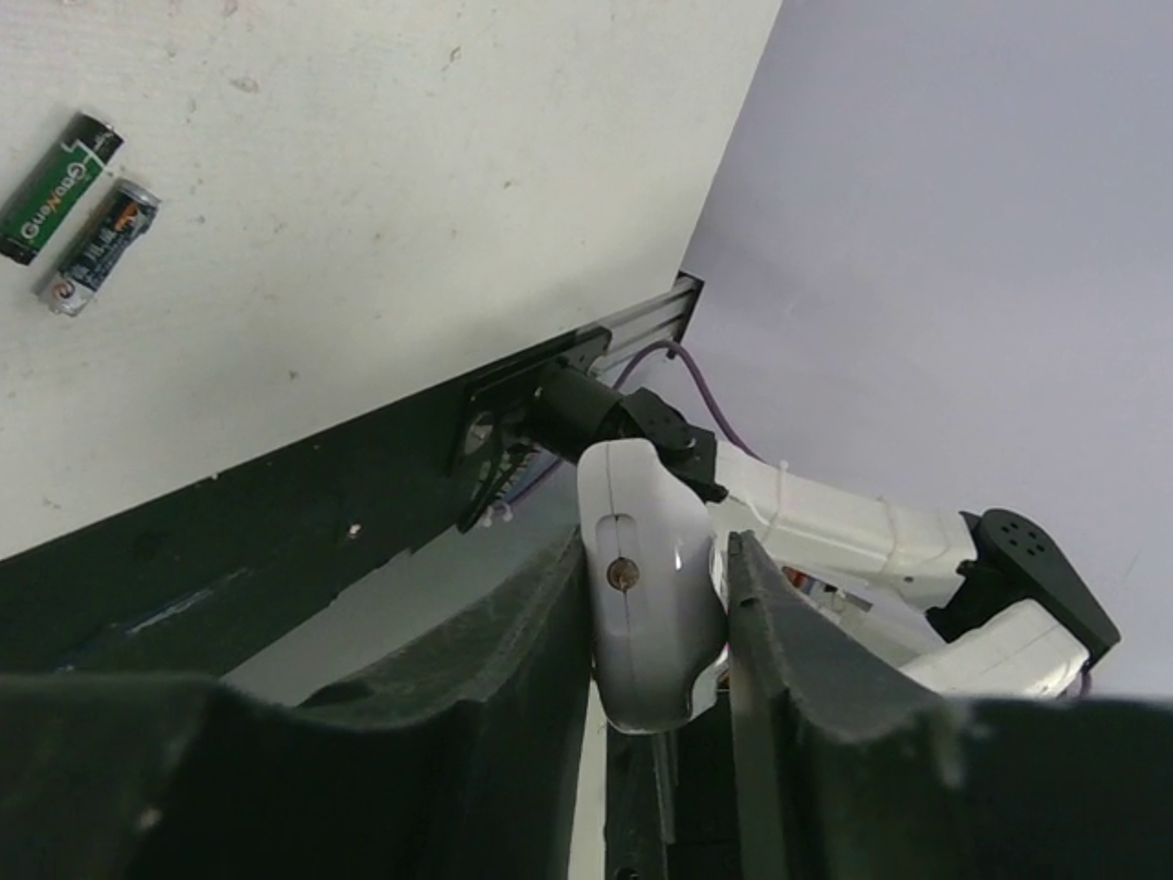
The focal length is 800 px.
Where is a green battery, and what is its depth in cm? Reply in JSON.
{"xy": [68, 169], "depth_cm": 20.6}
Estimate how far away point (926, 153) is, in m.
0.710
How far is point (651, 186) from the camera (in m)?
0.590
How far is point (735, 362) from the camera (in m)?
0.852
